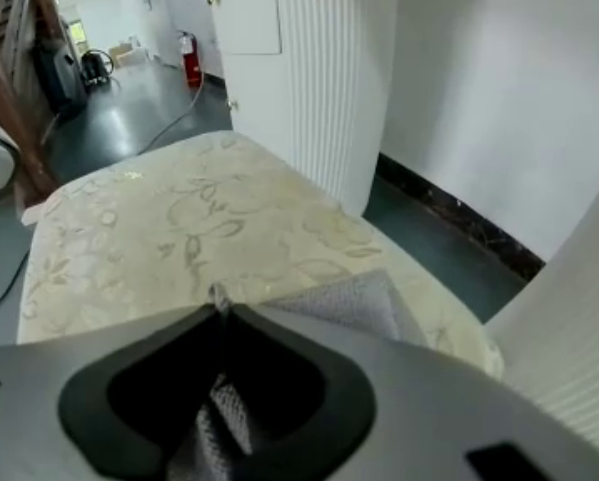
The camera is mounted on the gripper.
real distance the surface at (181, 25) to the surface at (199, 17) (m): 0.535
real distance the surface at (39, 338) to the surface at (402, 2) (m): 0.906
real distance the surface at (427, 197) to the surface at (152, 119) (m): 1.545
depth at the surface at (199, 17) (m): 1.316
